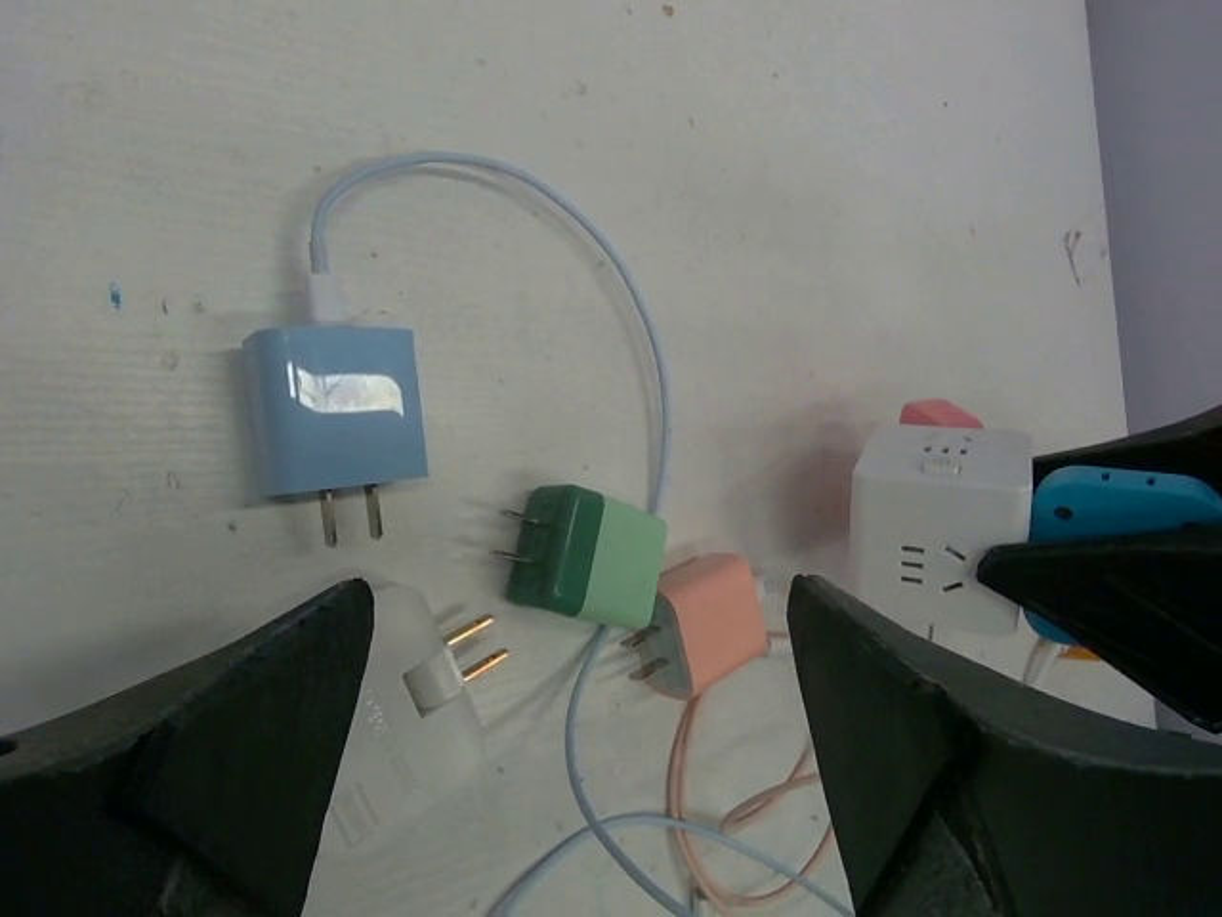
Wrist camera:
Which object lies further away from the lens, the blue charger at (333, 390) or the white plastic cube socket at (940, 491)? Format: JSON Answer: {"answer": "white plastic cube socket"}
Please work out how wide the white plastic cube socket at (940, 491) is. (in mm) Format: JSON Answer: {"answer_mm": 59}
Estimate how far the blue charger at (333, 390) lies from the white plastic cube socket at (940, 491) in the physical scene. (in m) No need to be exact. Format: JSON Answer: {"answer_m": 0.20}
